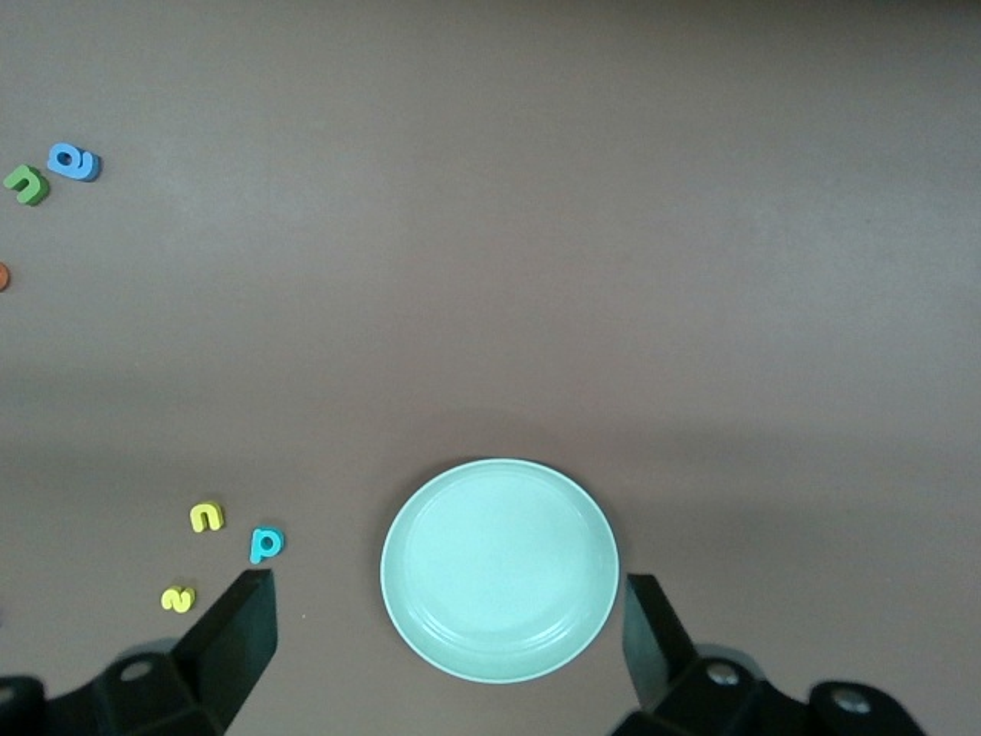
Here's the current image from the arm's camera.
Depth-wise, along the approach, the blue plate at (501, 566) lies in front of the fingers by 33.4cm.
The off-center distance of the blue plate from the gripper centerline is 2.1cm to the right.
